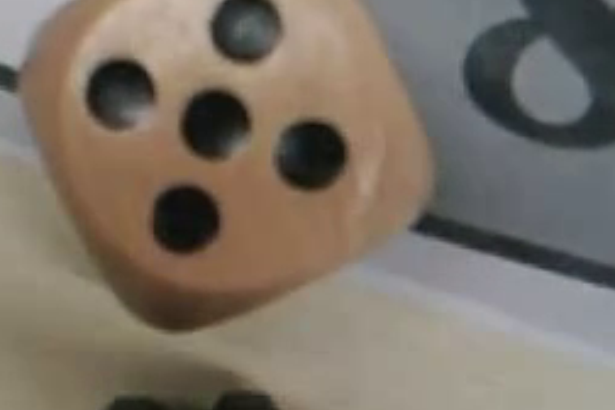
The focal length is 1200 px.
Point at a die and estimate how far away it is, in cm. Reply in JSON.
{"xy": [228, 130], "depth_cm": 9.9}
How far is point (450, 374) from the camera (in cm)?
12.4
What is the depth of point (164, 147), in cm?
9.7
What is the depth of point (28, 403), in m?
0.127
